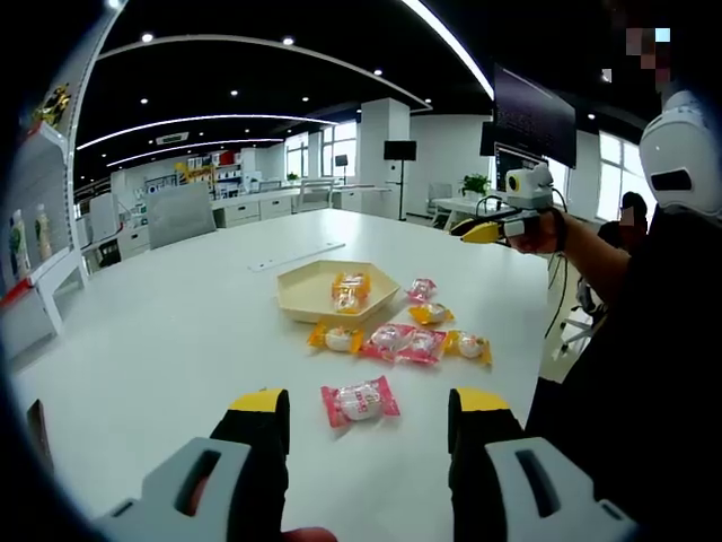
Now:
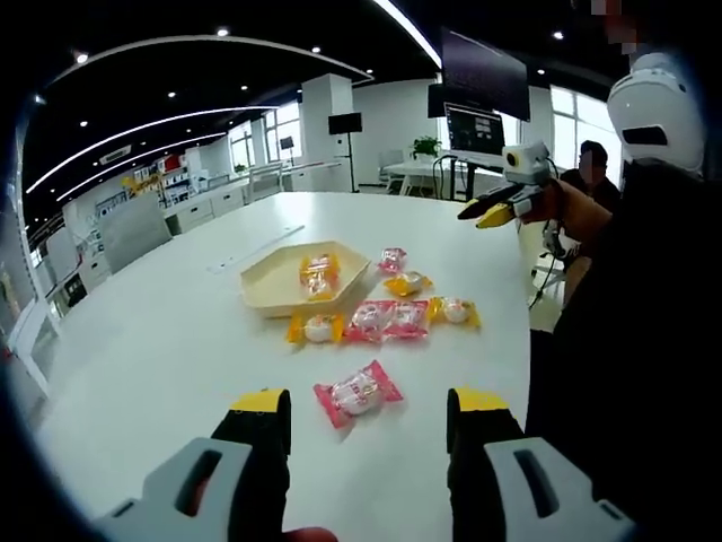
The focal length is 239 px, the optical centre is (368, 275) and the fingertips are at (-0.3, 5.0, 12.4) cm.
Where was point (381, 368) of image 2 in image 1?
[387, 384]
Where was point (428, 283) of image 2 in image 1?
[449, 317]
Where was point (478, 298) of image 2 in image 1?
[493, 337]
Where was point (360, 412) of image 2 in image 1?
[359, 419]
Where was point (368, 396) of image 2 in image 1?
[368, 405]
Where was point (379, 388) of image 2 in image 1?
[381, 401]
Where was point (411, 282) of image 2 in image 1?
[433, 313]
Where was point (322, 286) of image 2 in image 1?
[350, 301]
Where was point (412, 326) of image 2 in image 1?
[425, 353]
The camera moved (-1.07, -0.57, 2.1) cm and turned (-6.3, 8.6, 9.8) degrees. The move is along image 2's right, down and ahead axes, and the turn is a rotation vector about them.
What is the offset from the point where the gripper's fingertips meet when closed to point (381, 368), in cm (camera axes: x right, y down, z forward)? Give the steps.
Match in image 1: (387, 384)
Lens distortion: too large to triangulate
Depth ≈ 21.5 cm
Right of the camera ≈ 1.3 cm
Down from the camera ≈ 8.9 cm
From the fingertips = (right, down, depth) − fingertips = (1.3, 8.9, 21.5) − (-0.3, 5.0, 12.4) = (1.6, 3.9, 9.1) cm
Between the fingers? no
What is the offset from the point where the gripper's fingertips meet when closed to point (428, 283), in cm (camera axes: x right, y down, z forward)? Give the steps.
Match in image 1: (449, 317)
Lens distortion: too large to triangulate
Depth ≈ 35.5 cm
Right of the camera ≈ 9.1 cm
Down from the camera ≈ 1.3 cm
From the fingertips = (right, down, depth) − fingertips = (9.1, 1.3, 35.5) − (-0.3, 5.0, 12.4) = (9.4, -3.7, 23.1) cm
Between the fingers? no
